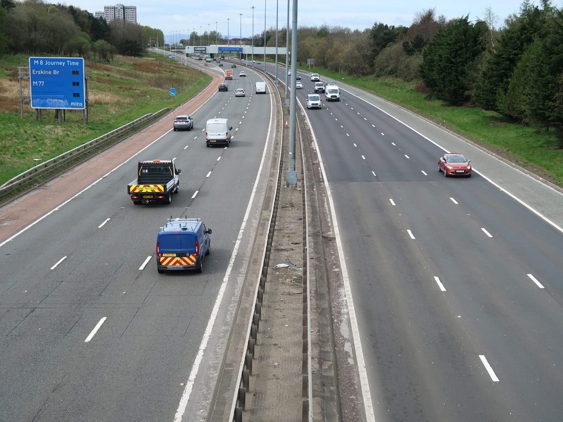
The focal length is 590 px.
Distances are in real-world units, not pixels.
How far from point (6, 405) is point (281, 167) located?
26487 millimetres

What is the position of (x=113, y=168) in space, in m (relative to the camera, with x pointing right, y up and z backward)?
(-11.19, 2.84, -39.00)

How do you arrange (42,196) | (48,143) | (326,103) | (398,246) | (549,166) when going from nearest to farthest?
1. (398,246)
2. (42,196)
3. (549,166)
4. (48,143)
5. (326,103)

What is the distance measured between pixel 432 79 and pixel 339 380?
216ft

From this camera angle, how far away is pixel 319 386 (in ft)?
40.7

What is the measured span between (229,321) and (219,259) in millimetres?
5558

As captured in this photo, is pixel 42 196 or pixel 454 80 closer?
pixel 42 196

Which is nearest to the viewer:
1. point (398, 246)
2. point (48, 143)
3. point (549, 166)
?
point (398, 246)

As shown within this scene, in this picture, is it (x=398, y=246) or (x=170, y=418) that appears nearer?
(x=170, y=418)

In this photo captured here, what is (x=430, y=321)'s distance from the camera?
16.1 m

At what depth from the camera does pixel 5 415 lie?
37.4ft

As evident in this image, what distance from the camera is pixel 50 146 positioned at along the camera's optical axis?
45.1m

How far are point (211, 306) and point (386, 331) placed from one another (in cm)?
513

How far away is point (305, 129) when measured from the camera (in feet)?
181

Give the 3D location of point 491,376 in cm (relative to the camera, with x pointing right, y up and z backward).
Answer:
(469, -371, -1310)

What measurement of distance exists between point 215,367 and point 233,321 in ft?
8.32

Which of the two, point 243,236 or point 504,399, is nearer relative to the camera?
point 504,399

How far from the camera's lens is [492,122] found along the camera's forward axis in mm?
56438

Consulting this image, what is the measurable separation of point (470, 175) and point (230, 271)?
857 inches

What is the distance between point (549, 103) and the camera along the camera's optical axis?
41.5 meters

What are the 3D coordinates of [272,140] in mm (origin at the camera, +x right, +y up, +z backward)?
(-771, 6002, -49750)

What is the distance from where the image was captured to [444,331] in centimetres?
1552

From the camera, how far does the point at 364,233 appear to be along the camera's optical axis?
81.8 ft
